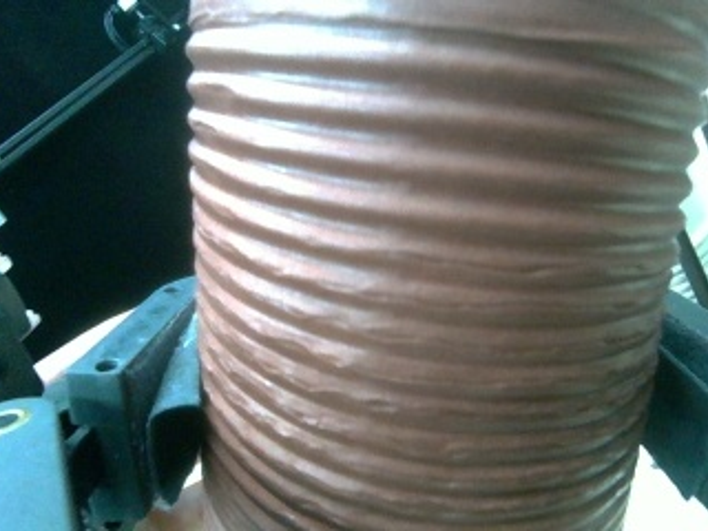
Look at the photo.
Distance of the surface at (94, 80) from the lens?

1.096 metres.

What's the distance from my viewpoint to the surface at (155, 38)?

1.181 metres.

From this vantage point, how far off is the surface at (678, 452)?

0.071 metres.

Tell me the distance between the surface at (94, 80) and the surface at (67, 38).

0.099 metres.

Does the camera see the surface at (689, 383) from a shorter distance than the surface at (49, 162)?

Yes.

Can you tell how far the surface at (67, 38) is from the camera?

1.073 metres.

